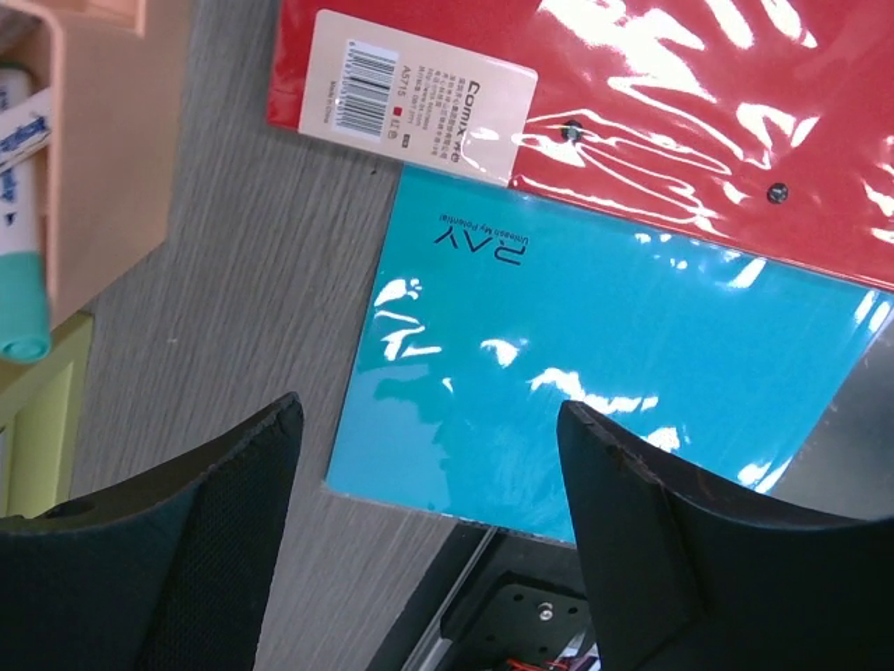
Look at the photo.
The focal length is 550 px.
[request] distance gripper fingertips→the red notebook @ (728, 122)?
[reply] About 15.5 centimetres straight-line.
[request] Sighting down the gripper, is the marker @ (25, 343) within 4 centimetres of that line? True or false?
[reply] False.
[request] I want to know how far the marker @ (25, 343) is from the camera.
[reply] About 14.2 centimetres.
